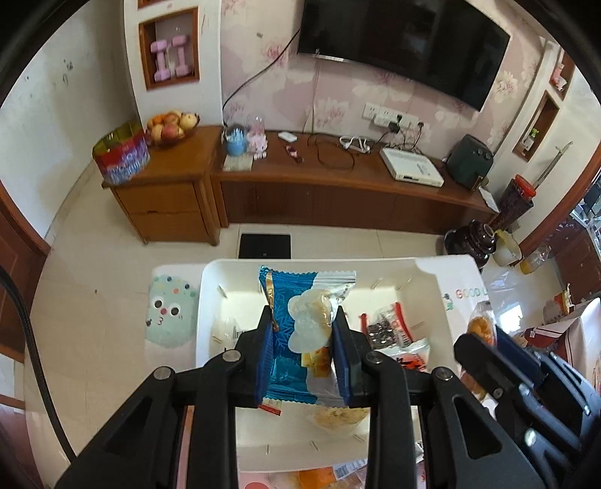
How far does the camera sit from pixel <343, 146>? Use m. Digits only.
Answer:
1.105
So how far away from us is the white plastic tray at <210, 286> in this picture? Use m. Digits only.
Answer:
0.270
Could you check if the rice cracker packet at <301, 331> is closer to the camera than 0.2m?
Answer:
yep
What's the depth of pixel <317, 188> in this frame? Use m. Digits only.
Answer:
1.005
